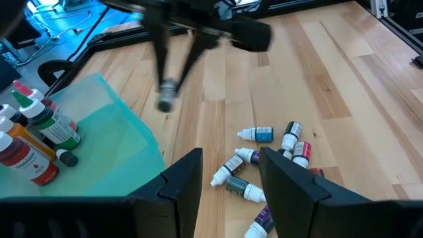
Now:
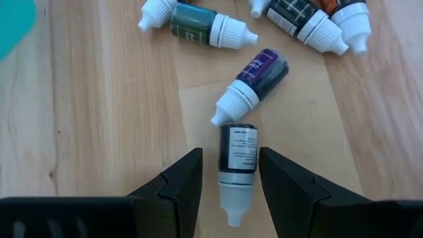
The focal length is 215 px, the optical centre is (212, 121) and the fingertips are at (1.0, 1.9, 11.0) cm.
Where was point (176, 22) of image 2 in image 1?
[228, 185]
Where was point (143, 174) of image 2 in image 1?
out of view
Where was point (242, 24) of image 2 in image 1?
[260, 190]
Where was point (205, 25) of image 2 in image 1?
[242, 188]
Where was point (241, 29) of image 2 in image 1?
[259, 192]
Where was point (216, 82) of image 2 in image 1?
[245, 219]
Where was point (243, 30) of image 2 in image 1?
[260, 193]
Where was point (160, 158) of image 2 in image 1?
out of view
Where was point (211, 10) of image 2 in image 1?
[246, 181]
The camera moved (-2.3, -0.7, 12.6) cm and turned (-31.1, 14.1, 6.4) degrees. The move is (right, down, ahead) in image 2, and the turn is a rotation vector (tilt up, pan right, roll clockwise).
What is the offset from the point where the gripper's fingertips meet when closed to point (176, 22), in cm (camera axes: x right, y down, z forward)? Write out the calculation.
In image 1: (228, 185)
Lens distortion: small
With the camera's turn undone = (228, 185) rotated by (31.1, -14.1, -6.4) degrees = (174, 66)
Parallax in y = 66 - 22 = 44 px
Pixels from centre = 66 - 121 = -55 px
Depth = (focal length * move down - pixels from centre * move ahead) / parallax = (215 * (-0.7) - (-55) * 12.6) / 44 = (-150.5 - (-693)) / 44 = 542.5 / 44 = 12.3 cm
Right of the camera = (x - centre x) * depth / focal length = (176 - 212) * 12.3 / 215 = -2.1 cm
Down from the camera = (y - centre y) * depth / focal length = (22 - 121) * 12.3 / 215 = -5.7 cm
From the fingertips = (right, down, depth) - fingertips = (-2.1, -5.7, 12.3) - (1.0, 1.9, 11.0) = (-3.1, -7.6, 1.3) cm
Would the fingertips close on that exact spot? no
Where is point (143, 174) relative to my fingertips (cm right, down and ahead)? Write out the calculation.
In image 1: out of view, so can't triangulate
Depth by eye ≈ 11.8 cm
Right of the camera = (x - centre x) * depth / focal length = (143 - 212) * 11.8 / 215 = -3.8 cm
Down from the camera = (y - centre y) * depth / focal length = (174 - 121) * 11.8 / 215 = 2.9 cm
From the fingertips = (right, down, depth) - fingertips = (-3.8, 2.9, 11.8) - (1.0, 1.9, 11.0) = (-4.8, 1.0, 0.8) cm
Would the fingertips close on that exact spot? maybe
